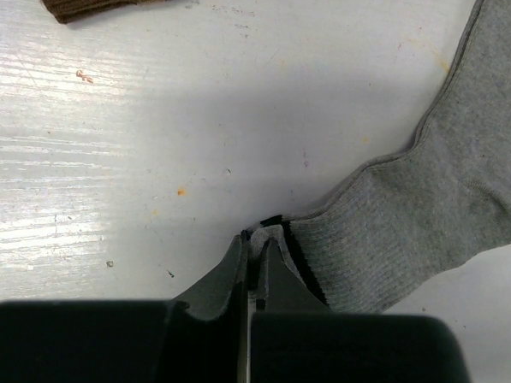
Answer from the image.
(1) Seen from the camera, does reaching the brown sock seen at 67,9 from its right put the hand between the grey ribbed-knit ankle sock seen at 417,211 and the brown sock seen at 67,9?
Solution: Yes.
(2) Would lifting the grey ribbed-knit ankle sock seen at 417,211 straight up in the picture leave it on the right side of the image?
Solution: Yes.
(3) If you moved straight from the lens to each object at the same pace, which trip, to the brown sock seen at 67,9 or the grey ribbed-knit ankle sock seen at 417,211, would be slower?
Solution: The grey ribbed-knit ankle sock.
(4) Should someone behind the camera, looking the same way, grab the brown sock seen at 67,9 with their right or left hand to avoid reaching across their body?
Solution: Left.
